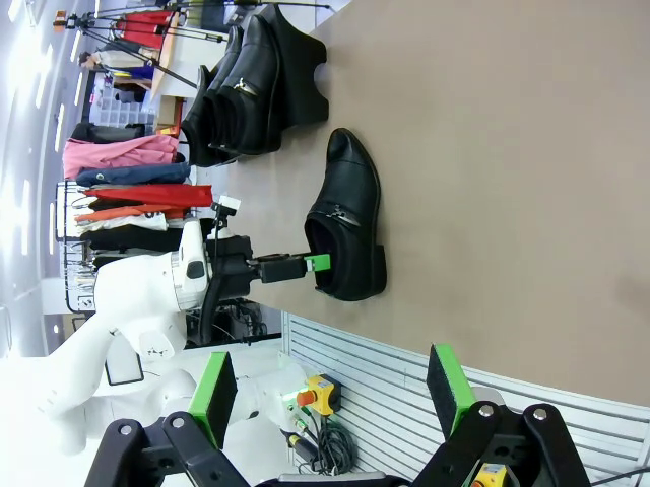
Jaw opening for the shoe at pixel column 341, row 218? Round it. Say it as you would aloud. ten centimetres
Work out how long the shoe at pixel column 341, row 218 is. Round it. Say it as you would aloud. twenty-six centimetres
